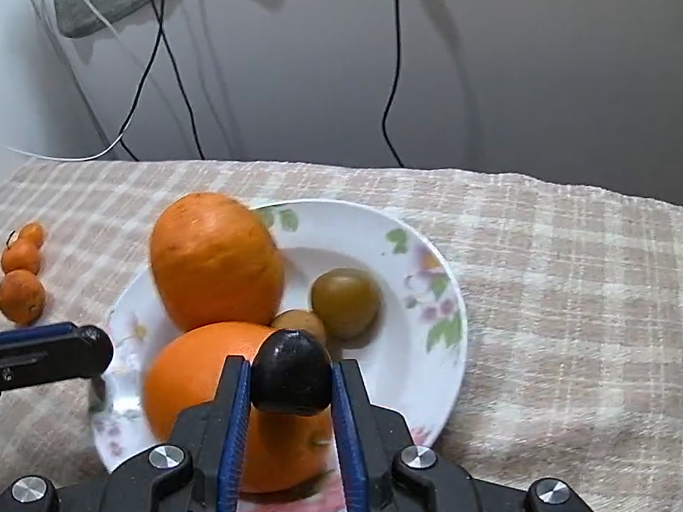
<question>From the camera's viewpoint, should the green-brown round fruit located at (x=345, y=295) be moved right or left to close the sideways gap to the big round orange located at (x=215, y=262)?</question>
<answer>left</answer>
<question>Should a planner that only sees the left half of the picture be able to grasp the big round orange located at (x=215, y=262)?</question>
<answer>yes</answer>
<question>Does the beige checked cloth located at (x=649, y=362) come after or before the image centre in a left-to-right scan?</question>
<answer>after</answer>
